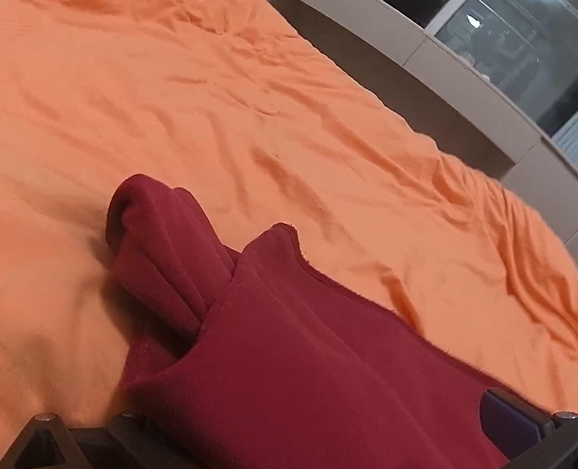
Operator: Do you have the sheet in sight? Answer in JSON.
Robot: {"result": true}
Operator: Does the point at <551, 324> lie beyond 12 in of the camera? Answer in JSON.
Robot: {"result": true}
